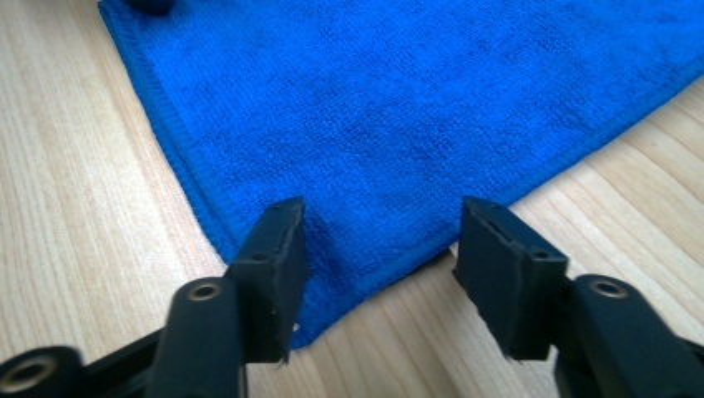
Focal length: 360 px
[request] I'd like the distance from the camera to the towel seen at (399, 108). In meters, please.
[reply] 0.116 meters.
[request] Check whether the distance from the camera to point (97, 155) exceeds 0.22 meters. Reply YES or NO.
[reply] NO.
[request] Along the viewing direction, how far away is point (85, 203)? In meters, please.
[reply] 0.119 meters.
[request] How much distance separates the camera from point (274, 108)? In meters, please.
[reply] 0.117 meters.
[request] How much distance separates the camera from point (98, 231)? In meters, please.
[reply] 0.115 meters.
